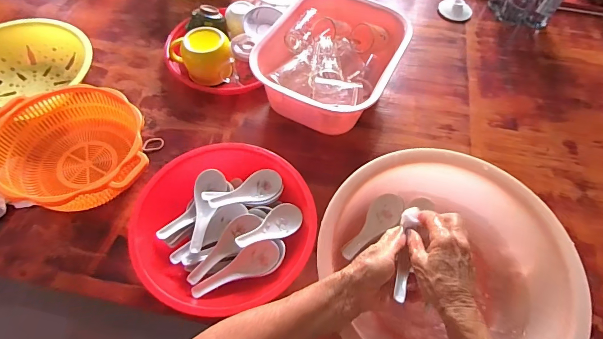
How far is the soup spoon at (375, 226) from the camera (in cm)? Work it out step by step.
Edges: (341, 251), (404, 202)
True size across the view ≈ 11.8 cm
Size in pixels = √((404 − 341)² + (251 − 202)²) = 80 px
Focal length ≈ 360 px
Depth = focal length × true size / size in pixels = 360 × 11.8 / 80 = 53.1 cm
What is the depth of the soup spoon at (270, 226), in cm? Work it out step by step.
Edges: (241, 247), (295, 205)
True size across the view ≈ 9.7 cm
Size in pixels = √((295 − 241)² + (247 − 205)²) = 68 px
Depth = focal length × true size / size in pixels = 360 × 9.7 / 68 = 51.4 cm
